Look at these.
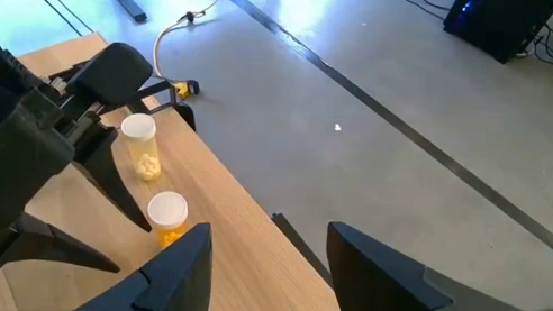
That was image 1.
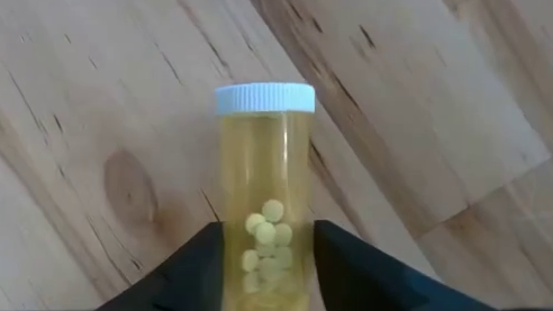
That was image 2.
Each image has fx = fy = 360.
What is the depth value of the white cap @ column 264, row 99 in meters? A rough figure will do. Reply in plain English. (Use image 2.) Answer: That's 0.09 metres.
